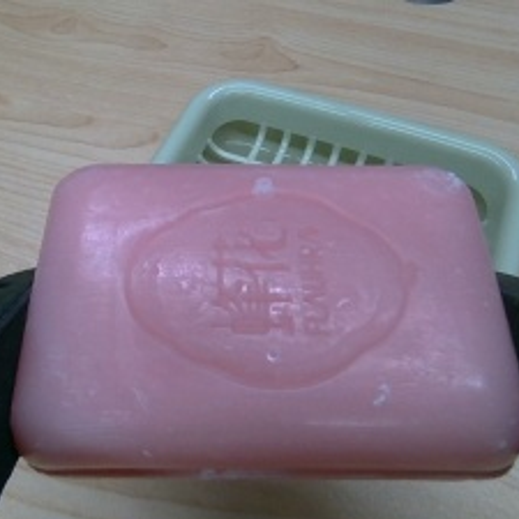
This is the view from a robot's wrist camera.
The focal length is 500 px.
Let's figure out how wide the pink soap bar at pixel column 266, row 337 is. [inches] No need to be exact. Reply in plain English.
Side to side, the width of the pink soap bar at pixel column 266, row 337 is about 2 in.
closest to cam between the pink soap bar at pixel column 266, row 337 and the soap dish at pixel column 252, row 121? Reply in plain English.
Comparing how far the pink soap bar at pixel column 266, row 337 and the soap dish at pixel column 252, row 121 are from the camera, the nearer is the pink soap bar.
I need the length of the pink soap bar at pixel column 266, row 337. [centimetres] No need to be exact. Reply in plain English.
Judging from the image, the pink soap bar at pixel column 266, row 337 is about 7 cm long.
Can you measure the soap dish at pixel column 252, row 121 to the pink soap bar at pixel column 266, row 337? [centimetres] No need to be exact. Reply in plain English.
The soap dish at pixel column 252, row 121 and the pink soap bar at pixel column 266, row 337 sit about 14 cm from each other.
